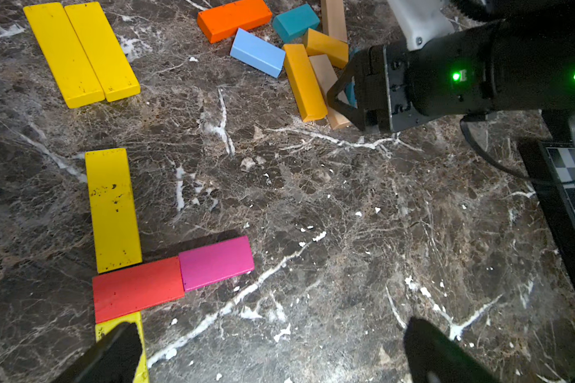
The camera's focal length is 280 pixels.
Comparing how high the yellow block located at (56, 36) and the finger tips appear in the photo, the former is higher.
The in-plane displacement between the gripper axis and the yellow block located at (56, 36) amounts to 7 inches to the left and 3 inches up.
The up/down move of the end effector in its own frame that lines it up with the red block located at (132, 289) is 3 inches down.
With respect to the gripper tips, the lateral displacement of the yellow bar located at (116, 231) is 5 inches to the left.
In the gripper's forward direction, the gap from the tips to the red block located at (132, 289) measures 3 inches.
